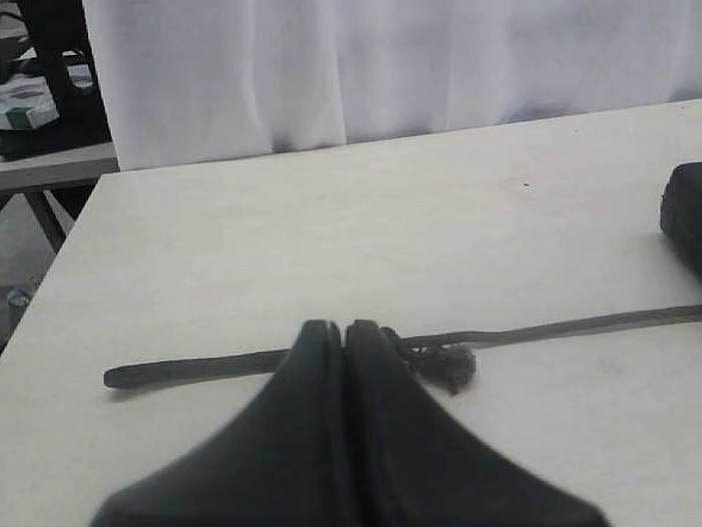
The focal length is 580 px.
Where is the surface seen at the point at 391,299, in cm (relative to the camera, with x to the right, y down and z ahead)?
(3.0, 2.7, 43.5)

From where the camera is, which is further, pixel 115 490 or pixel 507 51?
pixel 507 51

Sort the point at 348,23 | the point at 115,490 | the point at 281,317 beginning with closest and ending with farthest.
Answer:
the point at 115,490, the point at 281,317, the point at 348,23

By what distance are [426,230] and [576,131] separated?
26.3cm

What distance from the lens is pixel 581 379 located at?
0.359 m

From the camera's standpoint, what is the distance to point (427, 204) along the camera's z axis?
0.548 meters

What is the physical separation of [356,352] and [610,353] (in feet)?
1.056

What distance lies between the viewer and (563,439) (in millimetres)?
327

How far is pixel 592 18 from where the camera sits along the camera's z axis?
62.8 centimetres

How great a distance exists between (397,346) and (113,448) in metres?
0.180

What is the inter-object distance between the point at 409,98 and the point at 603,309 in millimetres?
340

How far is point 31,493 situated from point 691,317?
1.358 ft

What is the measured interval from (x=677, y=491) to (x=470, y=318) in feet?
0.512

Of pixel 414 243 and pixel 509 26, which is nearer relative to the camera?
pixel 414 243

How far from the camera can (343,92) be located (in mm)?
632

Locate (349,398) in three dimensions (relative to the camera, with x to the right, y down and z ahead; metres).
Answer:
(0.000, 0.023, 0.101)

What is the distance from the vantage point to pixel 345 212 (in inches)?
21.56

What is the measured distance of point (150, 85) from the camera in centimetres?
60.5

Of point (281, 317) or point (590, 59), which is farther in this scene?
point (590, 59)

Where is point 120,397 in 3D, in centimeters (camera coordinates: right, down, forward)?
(-14.5, 8.4, 37.8)

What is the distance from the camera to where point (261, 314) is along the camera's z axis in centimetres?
43.5

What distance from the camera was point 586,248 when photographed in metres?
0.469

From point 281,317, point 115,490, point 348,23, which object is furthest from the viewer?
point 348,23
